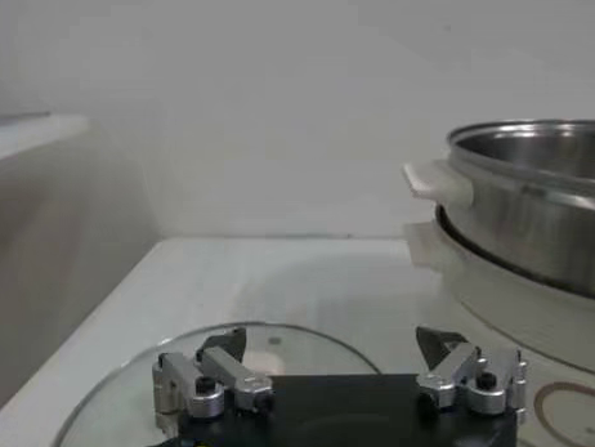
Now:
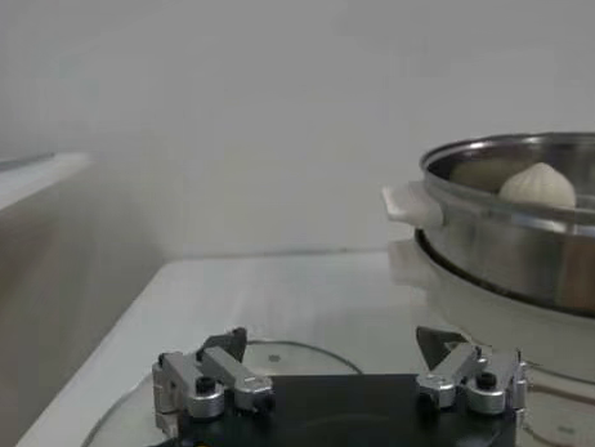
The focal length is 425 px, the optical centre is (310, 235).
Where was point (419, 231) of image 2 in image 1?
[441, 213]
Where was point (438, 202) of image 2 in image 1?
[468, 178]
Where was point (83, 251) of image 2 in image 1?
[75, 221]
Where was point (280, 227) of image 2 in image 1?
[283, 207]
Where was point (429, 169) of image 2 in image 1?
[458, 144]
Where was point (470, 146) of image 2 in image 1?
[501, 128]
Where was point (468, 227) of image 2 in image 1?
[500, 204]
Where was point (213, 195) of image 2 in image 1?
[215, 169]
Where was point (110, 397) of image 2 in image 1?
[97, 373]
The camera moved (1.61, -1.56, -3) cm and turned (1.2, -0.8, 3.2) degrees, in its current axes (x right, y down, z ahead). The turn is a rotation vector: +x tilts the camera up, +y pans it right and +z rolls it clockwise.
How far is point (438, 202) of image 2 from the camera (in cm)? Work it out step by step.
Same point in image 1: (468, 178)
Lens distortion: small
With the camera's turn undone = (468, 178) rotated by (-1.2, 0.8, -3.2) degrees = (471, 178)
Disparity in x = 471 - 438 = 33 px
Pixels from centre = 471 - 310 = 161 px
Depth = (focal length * move right - pixels from centre * move ahead) / disparity = (425 * 1.61 - 161 * (-3)) / 33 = (684.25 - (-483)) / 33 = 1167.25 / 33 = 35.4 cm
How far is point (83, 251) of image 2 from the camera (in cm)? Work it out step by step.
Same point in image 1: (75, 221)
Lens distortion: small
With the camera's turn undone = (75, 221) rotated by (-1.2, 0.8, -3.2) degrees = (83, 243)
Disparity in y = 243 - 251 = -8 px, too small to triangulate
Estimated depth ≈ 76.4 cm
